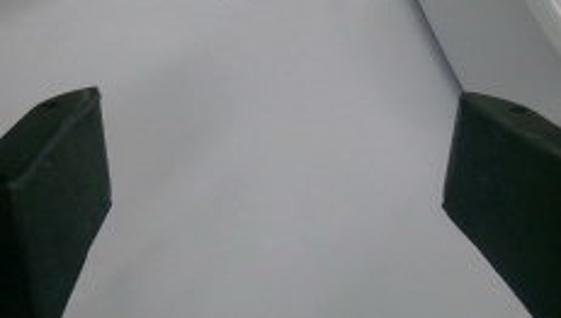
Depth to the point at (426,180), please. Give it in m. The camera is 0.233 m from the point at (426,180).
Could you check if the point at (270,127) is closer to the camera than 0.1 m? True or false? False.
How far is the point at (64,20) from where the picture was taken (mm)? 195 mm from the camera.
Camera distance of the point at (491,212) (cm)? About 9.8 cm from the camera.
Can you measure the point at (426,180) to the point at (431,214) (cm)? roughly 1.5 cm
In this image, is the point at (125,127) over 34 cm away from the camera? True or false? False.
